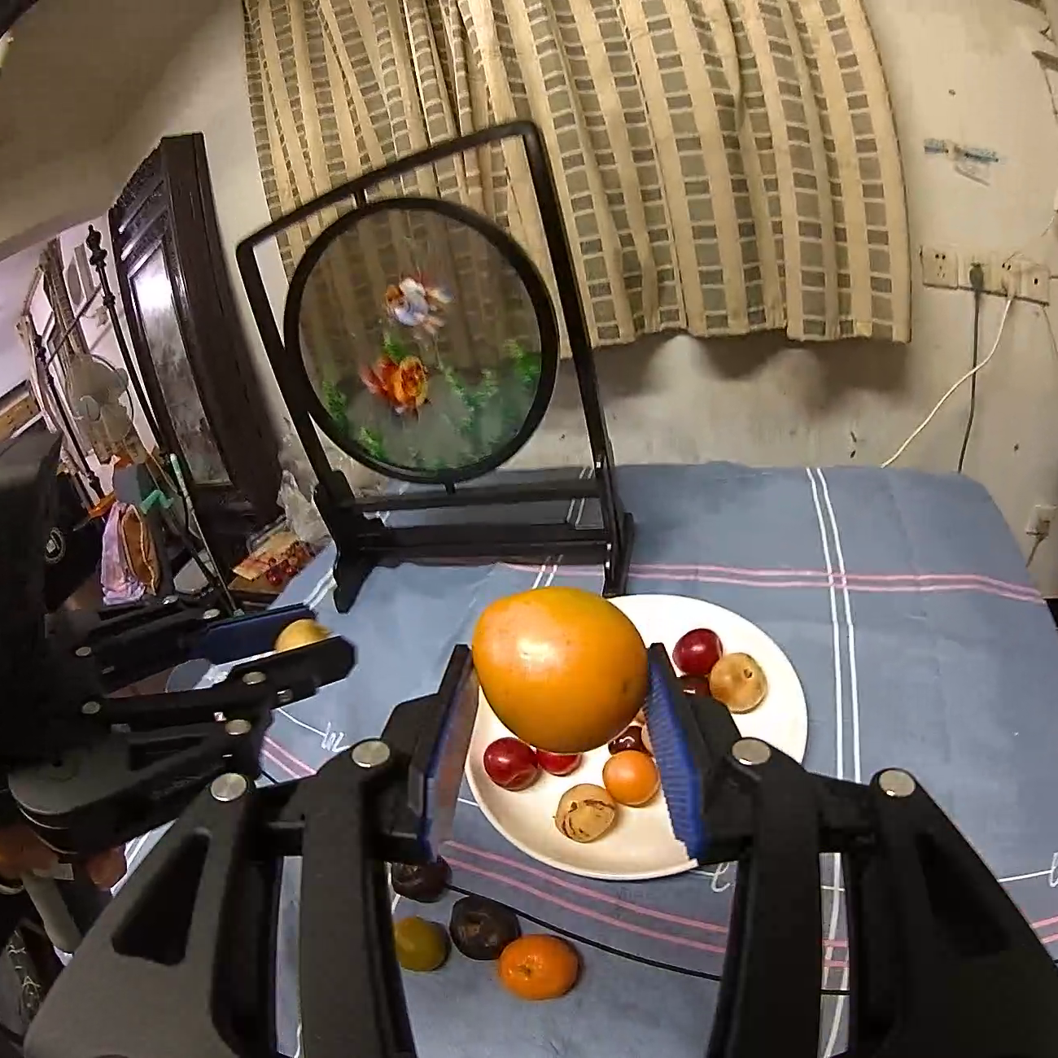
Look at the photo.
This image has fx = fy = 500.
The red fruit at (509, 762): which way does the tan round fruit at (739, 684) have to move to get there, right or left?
left
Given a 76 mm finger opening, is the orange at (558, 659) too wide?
no
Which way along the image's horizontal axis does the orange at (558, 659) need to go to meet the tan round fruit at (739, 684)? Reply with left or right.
right
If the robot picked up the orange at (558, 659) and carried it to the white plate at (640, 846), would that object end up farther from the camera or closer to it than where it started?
farther
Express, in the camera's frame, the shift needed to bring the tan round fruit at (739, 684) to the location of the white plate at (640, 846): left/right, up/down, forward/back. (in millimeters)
left: 80 mm; down: 95 mm; back: 61 mm
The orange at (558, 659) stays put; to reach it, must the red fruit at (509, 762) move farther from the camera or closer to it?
closer
